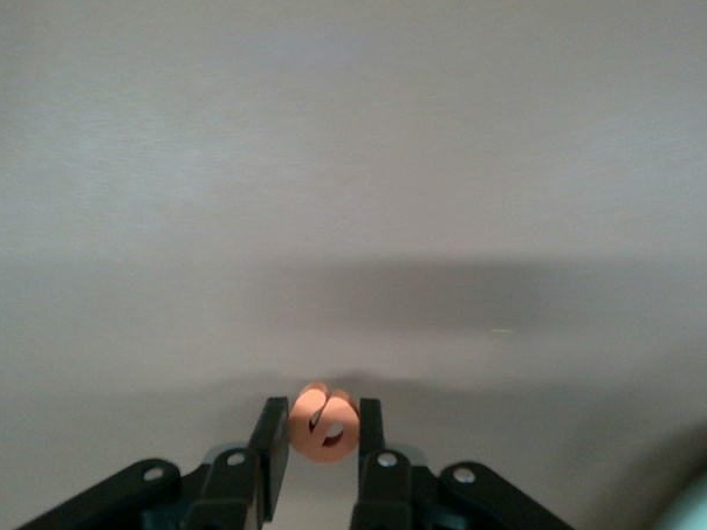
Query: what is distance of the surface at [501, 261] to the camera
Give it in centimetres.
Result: It's 19.1 centimetres away.
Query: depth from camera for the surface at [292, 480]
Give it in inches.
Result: 7.8 inches from the camera.
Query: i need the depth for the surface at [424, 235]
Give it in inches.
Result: Looks like 7.5 inches.
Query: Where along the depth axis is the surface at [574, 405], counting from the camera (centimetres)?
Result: 19.6 centimetres, roughly.
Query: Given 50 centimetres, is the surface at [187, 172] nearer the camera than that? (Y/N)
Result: Y
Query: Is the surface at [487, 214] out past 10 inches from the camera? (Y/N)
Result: N
